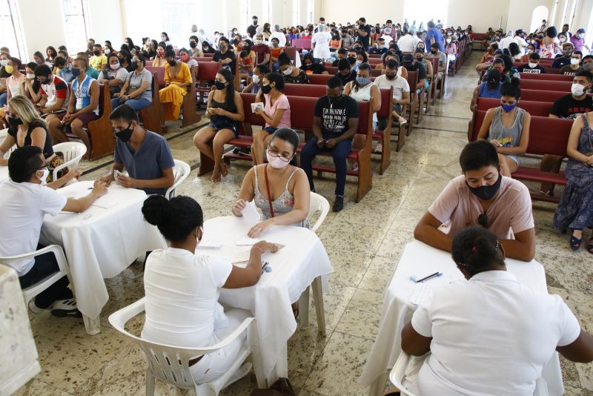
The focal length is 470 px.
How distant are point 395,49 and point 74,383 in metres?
9.00

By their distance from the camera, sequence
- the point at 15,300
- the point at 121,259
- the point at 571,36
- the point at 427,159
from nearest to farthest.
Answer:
the point at 15,300
the point at 121,259
the point at 427,159
the point at 571,36

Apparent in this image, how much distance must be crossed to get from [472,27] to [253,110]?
22.7 meters

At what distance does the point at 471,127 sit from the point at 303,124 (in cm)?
180

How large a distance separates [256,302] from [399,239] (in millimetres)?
2179

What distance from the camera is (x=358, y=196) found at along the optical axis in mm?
4742

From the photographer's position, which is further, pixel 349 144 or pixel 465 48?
pixel 465 48

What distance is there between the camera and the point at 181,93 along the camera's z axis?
7.46 meters

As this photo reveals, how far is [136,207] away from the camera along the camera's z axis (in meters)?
3.03

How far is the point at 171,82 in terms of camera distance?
7.72 metres

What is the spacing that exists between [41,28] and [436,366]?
12.6 metres

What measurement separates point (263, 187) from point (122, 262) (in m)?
1.05

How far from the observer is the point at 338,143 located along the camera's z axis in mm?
4711

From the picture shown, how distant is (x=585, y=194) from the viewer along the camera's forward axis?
3871mm

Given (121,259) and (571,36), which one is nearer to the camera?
(121,259)

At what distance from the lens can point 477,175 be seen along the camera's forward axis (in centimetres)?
224

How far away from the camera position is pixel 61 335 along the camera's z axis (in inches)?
114

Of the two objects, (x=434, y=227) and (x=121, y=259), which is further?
(x=121, y=259)

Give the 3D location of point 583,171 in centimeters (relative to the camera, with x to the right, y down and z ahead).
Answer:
(239, -22, 390)

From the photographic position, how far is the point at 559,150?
4.35m

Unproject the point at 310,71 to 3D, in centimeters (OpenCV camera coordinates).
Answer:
(23, -211, 780)

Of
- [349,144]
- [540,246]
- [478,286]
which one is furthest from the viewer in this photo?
[349,144]

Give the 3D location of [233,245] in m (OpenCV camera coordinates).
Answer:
(-0.32, 0.24, 2.37)
